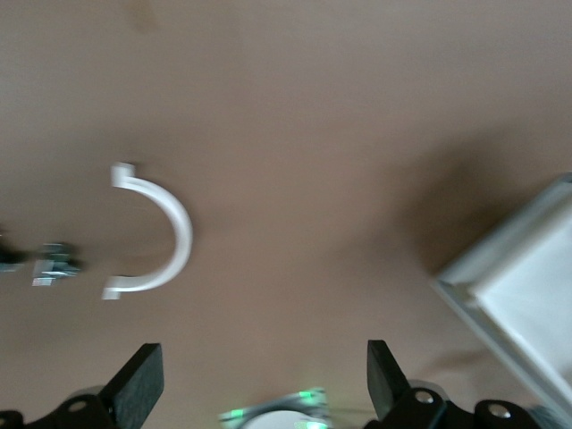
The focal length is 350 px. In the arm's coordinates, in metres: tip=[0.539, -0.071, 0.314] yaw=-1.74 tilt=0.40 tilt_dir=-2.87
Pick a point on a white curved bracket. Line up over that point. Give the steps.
White curved bracket: pixel (123, 178)
Spot straight below the gripper: (235, 162)
Gap right in the picture ≈ -0.138 m
Gap up in the picture ≈ -0.007 m
Picture right, in the arm's axes = (cos(yaw), sin(yaw)) = (cos(-1.74), sin(-1.74)) = (-0.168, -0.986)
Picture up, in the arm's axes = (-sin(yaw), cos(yaw)) = (0.986, -0.168)
Move = gap right × picture right + gap up × picture up = -0.138 × (-0.168, -0.986) + (-0.007) × (0.986, -0.168) = (0.016, 0.137) m
New position = tip + move = (0.539, -0.071) + (0.016, 0.137) = (0.555, 0.066) m
Distance to move = √(0.016² + 0.137²) = 0.138 m
Lined up before moving (within 0.02 m)? 0.138 ≥ 0.02, so no
